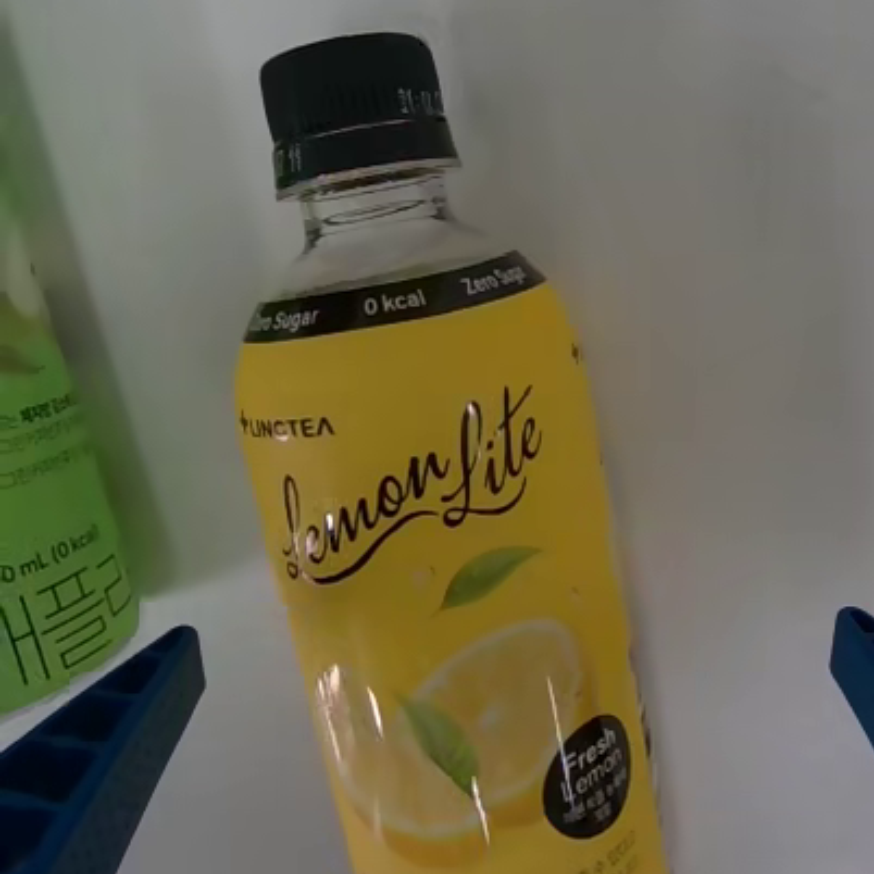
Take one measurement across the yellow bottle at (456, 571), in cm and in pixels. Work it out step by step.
Real span ≈ 5.6 cm
Opposite edges: (288, 603), (609, 543)
Apparent span = √((609 − 288)² + (603 − 543)²) = 327 px
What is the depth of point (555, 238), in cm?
17.8
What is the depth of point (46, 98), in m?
0.20
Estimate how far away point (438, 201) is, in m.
0.15
